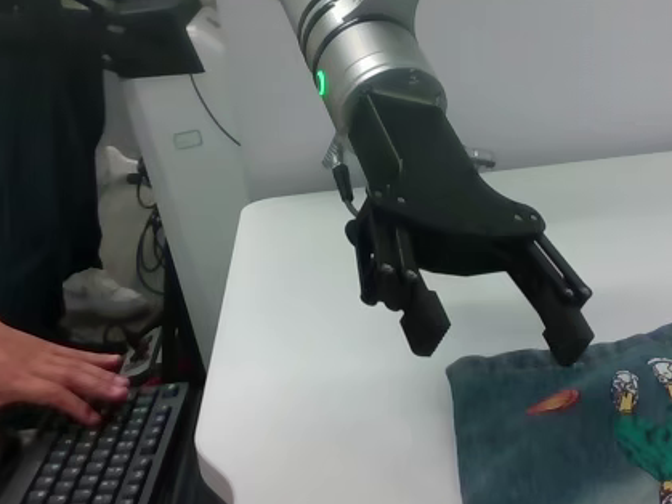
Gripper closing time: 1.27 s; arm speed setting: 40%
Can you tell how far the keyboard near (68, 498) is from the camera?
78.1 centimeters
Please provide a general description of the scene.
A robotic arm with a black two-fingered gripper extends over a white table. A dark blue-green cloth with colourful decorations lies on the table at the lower right. At the left, a person's hand rests near a black keyboard.
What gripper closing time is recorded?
1.27 s
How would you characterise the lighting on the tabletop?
The tabletop is brightly and fairly evenly lit.
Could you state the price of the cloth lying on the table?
The price of the cloth cannot be determined from the photo.
